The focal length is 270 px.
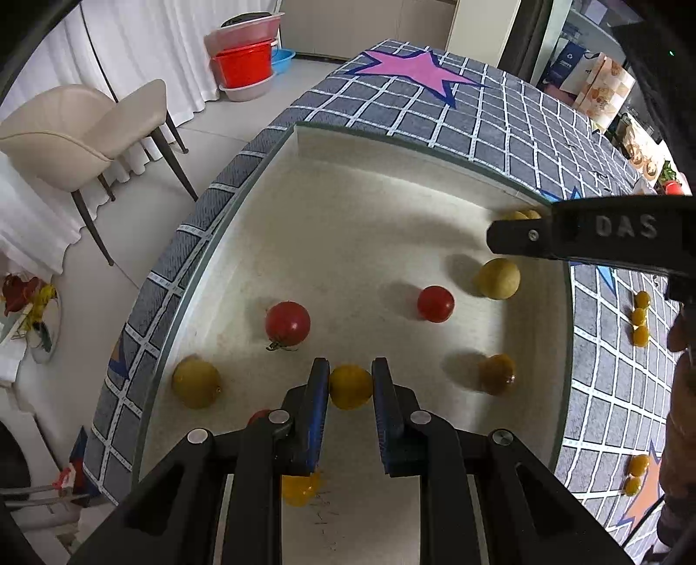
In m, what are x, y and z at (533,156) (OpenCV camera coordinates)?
(0.212, -0.163, 0.226)

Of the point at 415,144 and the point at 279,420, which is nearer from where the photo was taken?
the point at 279,420

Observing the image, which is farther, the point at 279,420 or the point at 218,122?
the point at 218,122

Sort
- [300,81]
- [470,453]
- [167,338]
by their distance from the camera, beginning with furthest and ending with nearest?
[300,81] > [167,338] > [470,453]

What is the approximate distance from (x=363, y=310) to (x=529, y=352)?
0.113m

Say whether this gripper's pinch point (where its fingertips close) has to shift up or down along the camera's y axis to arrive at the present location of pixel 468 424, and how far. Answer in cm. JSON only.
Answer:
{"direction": "down", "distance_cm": 3.8}

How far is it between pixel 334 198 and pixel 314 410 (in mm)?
145

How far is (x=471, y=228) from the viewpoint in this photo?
17.7cm

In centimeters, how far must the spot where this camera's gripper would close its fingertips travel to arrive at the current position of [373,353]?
1.7

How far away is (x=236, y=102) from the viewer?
1.114 metres

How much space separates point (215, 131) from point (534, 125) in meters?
1.321

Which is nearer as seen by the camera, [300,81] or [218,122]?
[218,122]

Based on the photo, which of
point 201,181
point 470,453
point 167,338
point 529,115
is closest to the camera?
point 470,453

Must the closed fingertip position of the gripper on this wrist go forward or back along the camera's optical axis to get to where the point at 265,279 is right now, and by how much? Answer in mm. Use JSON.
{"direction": "forward", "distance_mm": 24}

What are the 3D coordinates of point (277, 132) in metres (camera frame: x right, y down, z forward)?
(-0.068, -0.153, 0.210)

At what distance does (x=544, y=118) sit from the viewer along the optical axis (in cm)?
27.9

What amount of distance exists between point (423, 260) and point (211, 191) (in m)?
0.168

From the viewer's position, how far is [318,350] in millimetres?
140

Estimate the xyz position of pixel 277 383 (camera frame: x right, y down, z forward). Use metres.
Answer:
(-0.039, 0.046, 0.132)

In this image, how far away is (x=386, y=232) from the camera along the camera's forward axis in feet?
0.559

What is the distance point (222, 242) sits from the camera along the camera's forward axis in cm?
13.5

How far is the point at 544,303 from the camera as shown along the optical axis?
147 millimetres

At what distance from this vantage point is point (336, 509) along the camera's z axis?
0.357ft

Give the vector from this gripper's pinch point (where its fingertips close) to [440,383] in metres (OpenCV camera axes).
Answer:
(0.049, 0.014, 0.006)

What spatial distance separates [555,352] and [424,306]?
0.294ft

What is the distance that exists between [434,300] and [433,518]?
11.0cm

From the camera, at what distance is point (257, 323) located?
0.144 m
